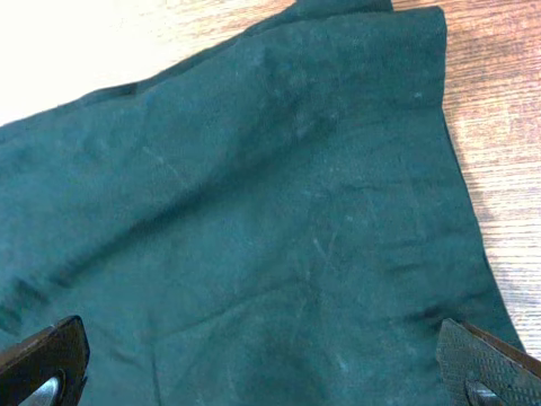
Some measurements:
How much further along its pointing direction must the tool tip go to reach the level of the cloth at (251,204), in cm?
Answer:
12.7
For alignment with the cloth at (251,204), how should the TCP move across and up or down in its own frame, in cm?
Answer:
1.2 to the left, 2.2 down
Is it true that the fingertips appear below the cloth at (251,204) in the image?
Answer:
yes
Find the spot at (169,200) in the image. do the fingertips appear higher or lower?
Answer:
lower
